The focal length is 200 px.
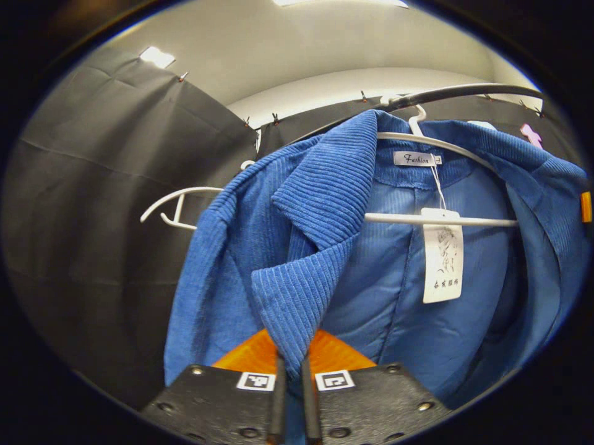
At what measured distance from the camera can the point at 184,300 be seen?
11.7 centimetres

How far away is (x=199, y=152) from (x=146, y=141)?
0.843ft

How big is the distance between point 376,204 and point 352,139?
6.3 centimetres

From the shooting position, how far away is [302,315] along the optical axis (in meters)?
0.10

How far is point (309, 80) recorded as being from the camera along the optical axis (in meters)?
1.77

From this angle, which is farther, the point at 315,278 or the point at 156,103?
the point at 156,103

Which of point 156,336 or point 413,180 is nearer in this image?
point 413,180

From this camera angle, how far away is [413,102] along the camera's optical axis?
16.7 cm

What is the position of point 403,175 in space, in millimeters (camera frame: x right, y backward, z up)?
(97, -157, 49)

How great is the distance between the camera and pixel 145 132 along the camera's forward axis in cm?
46.5

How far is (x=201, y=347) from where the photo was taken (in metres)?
0.10

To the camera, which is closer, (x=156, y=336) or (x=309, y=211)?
(x=309, y=211)

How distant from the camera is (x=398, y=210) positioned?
0.493 ft

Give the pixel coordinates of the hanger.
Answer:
(444,219)

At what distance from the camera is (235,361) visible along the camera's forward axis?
2.98 inches

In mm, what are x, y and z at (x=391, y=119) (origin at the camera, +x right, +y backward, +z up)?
(95, -157, 117)

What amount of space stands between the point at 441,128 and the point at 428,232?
125 millimetres

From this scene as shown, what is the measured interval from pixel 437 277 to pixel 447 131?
0.16 metres
